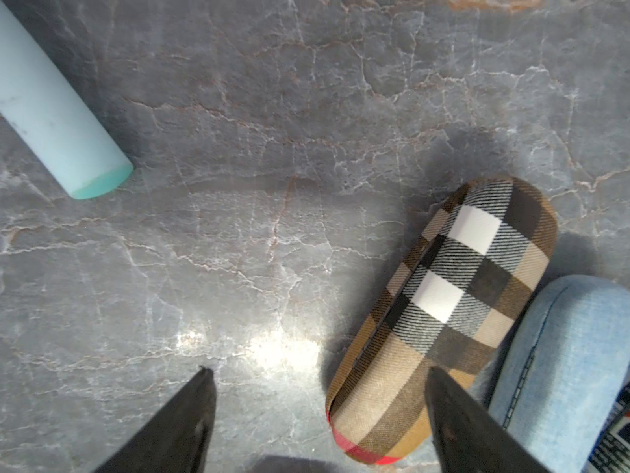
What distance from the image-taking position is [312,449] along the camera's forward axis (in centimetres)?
17.4

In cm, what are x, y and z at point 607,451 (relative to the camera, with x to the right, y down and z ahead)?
(19.0, 13.1, 17.4)

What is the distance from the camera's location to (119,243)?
0.13m

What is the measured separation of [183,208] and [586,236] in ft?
0.79

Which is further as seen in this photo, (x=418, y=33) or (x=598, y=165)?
(x=598, y=165)

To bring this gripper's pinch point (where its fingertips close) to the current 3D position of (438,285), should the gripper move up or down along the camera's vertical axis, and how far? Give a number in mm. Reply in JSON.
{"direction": "up", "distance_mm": 29}

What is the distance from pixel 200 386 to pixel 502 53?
0.642 ft

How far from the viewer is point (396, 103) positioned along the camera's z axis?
13.5 centimetres

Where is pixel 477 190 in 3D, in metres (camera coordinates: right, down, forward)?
(0.074, -0.020, 0.121)

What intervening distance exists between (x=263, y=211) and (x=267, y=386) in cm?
9.8

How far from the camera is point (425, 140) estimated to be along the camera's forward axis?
141 mm

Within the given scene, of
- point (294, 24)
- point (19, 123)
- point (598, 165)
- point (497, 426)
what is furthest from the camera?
point (598, 165)

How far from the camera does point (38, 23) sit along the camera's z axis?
0.358 ft

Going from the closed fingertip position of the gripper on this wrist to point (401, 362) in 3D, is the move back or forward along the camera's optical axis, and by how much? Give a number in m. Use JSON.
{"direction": "forward", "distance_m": 0.029}

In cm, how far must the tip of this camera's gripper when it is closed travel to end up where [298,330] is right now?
5.9

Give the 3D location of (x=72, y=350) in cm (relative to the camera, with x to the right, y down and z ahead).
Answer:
(-12.8, 5.6, 14.0)

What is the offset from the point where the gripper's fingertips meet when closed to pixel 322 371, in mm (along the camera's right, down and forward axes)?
(4, 27, 66)

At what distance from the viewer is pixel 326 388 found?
16.5cm

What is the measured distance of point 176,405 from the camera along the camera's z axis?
7.6 cm

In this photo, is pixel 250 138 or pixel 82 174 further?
pixel 250 138

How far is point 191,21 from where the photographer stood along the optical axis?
116mm

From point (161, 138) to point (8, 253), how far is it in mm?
90

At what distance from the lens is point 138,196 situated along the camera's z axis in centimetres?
12.8

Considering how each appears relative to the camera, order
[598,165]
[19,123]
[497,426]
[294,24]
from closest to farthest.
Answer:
[497,426] → [19,123] → [294,24] → [598,165]

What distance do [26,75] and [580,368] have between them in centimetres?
27.5

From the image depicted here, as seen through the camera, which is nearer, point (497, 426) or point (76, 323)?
point (497, 426)

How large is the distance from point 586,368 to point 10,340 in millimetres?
300
